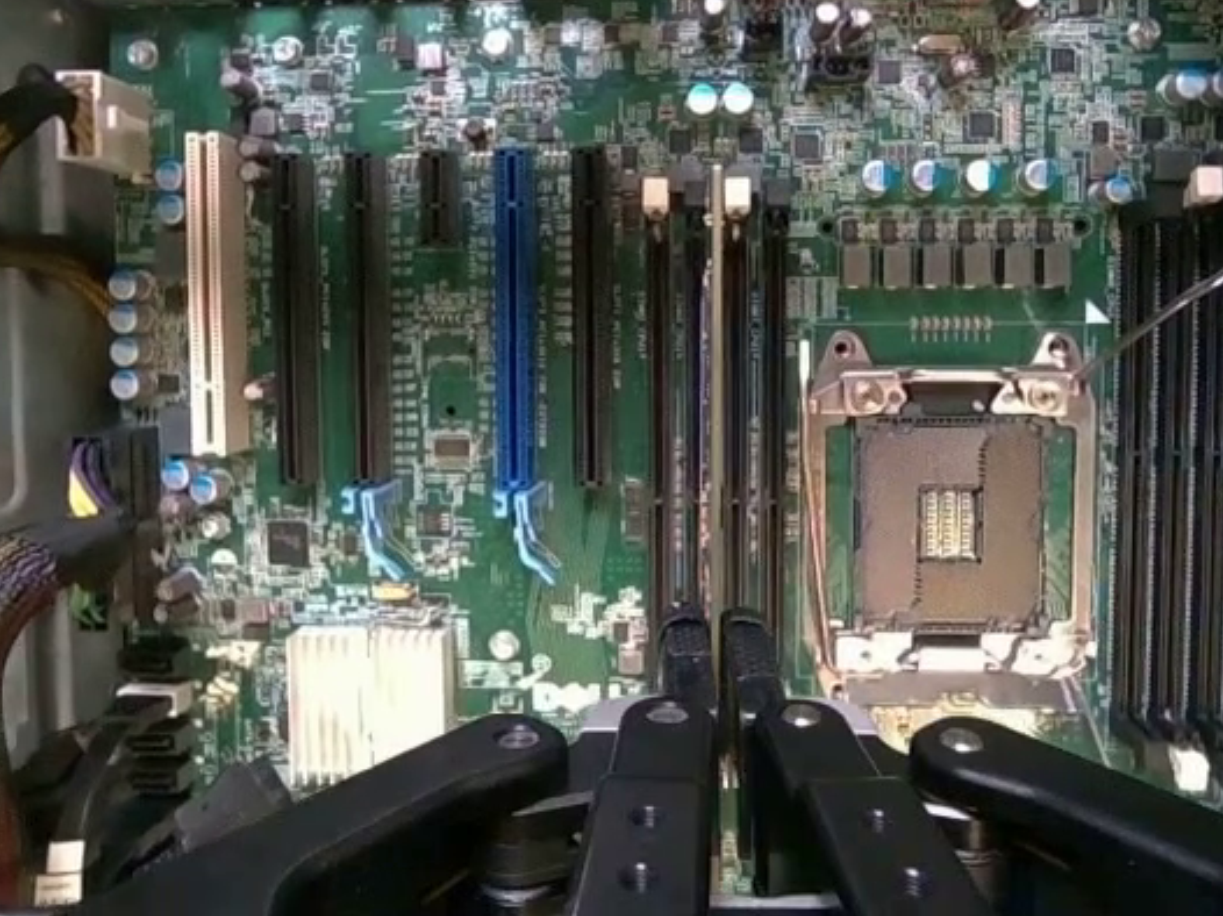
Input: If a gripper meant to grasp the rightmost of the ribbed silver heatsink or the ram in the image slipped onto the other one, which did it end up grasping?
Output: The ribbed silver heatsink
Input: Which way, leftward or rightward in the camera's view, must the ram be slid to knock into the ribbed silver heatsink?
Output: Leftward
Input: Assuming x increases rightward, does the CPU socket have a larger x-coordinate than the image's centre pixel?
Output: Yes
